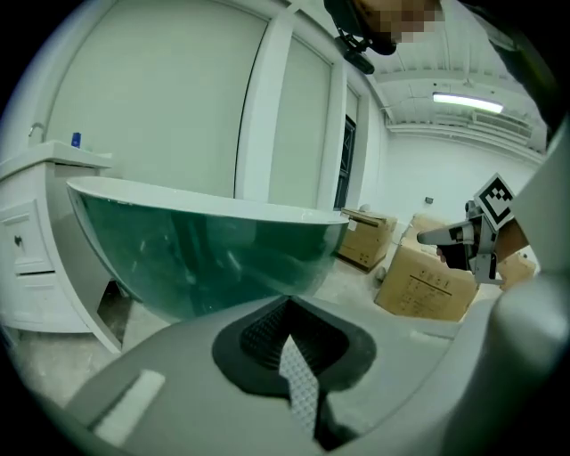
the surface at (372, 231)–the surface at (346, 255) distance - 370 millimetres
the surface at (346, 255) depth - 1264 millimetres
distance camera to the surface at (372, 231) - 1018 millimetres
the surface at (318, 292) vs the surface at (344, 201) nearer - the surface at (318, 292)
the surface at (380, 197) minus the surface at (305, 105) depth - 1340 millimetres
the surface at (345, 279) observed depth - 1015 millimetres
